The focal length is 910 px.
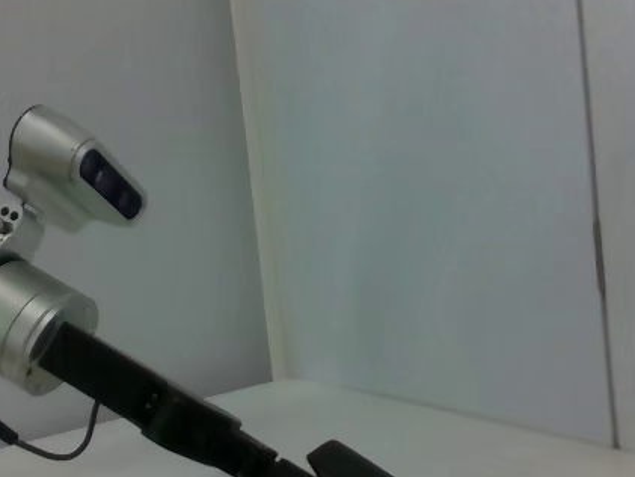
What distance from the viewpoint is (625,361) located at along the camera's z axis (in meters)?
0.611

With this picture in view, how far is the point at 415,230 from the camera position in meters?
0.754

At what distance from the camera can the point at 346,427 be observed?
0.749 m

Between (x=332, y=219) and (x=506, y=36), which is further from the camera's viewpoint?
(x=332, y=219)

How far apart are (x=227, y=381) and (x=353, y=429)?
22.2 centimetres

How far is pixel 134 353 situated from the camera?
0.864 meters

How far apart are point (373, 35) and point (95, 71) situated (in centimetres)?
24.5

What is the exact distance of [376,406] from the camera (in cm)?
79.9

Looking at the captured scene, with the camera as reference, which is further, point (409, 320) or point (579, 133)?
point (409, 320)

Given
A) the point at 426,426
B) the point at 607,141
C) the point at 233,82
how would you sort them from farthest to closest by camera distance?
the point at 233,82
the point at 426,426
the point at 607,141

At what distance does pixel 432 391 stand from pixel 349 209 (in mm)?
178

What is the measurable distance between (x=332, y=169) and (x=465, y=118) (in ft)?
0.557

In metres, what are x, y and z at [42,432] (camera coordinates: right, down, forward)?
(-0.250, 0.177, 0.817)

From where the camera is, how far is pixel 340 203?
82.9 cm

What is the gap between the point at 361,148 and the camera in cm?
79.5

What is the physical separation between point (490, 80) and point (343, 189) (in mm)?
197

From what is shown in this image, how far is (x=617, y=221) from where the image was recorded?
0.600 m

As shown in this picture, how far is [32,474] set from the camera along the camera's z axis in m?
0.709

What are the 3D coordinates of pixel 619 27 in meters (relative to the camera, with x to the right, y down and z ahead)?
(0.184, -0.128, 0.581)

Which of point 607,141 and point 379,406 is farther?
point 379,406

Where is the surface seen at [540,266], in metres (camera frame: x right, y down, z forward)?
(0.157, 0.020, 0.655)

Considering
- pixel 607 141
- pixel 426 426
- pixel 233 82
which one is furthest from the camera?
pixel 233 82

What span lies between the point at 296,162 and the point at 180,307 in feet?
0.594
